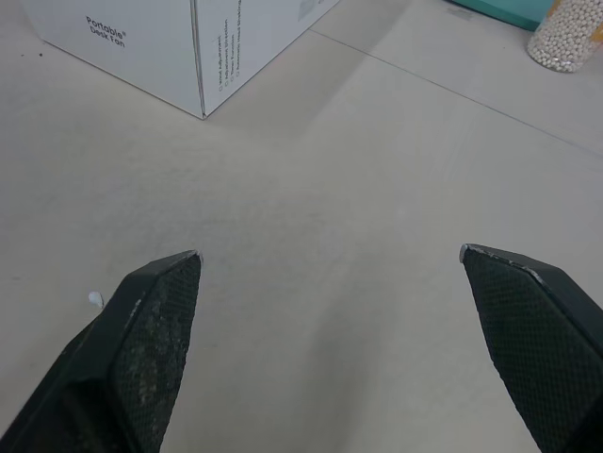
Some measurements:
Ranking the spot at pixel 330,293 and the spot at pixel 173,392 by distance from the camera, which comes out farther?
The spot at pixel 330,293.

How far into the scene is the spot at pixel 144,82, counting from the camera, in meters? No need to be exact.
Approximately 0.26m.

checking depth order, the spot at pixel 512,51 or the spot at pixel 574,289 nearer the camera?
The spot at pixel 574,289.

How much extra depth does the spot at pixel 114,54 have over the spot at pixel 122,260, in meters? No need to be exact.
Approximately 0.07m.

The spot at pixel 114,54 from the spot at pixel 512,51, distance, in meters? No need to be exact.
Approximately 0.38m.

